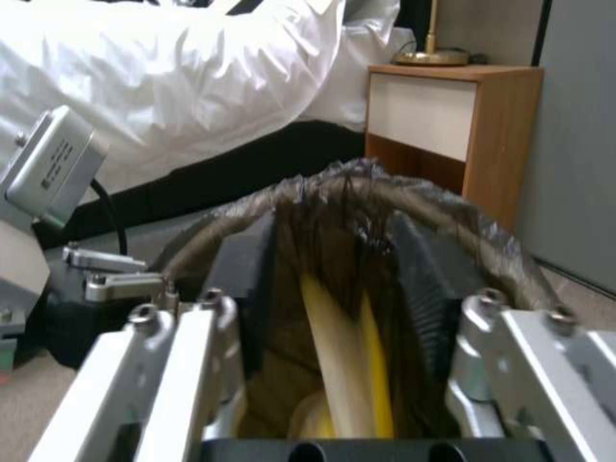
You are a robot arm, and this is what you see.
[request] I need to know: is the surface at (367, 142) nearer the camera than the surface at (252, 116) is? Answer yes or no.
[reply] no
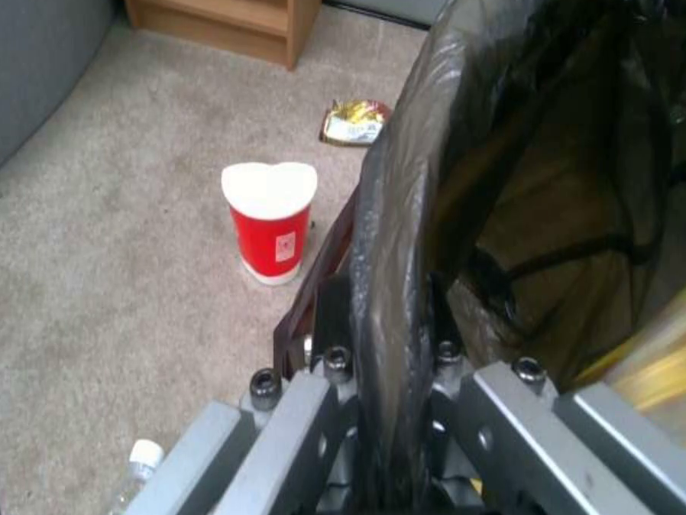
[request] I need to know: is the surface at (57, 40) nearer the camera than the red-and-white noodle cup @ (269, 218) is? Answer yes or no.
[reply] no
